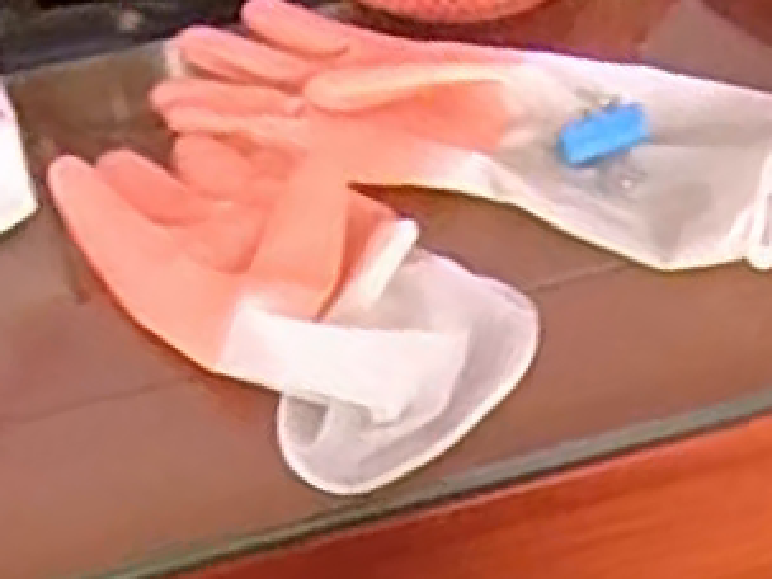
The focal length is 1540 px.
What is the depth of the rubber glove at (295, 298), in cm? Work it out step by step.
Endpoints: (63, 155), (404, 478)
Physical size ≈ 16.5 cm
Size in the image = √((404 − 63)² + (478 − 155)²) = 470 px
Distance = focal length × physical size / size in the image = 1540 × 16.5 / 470 = 54.1 cm
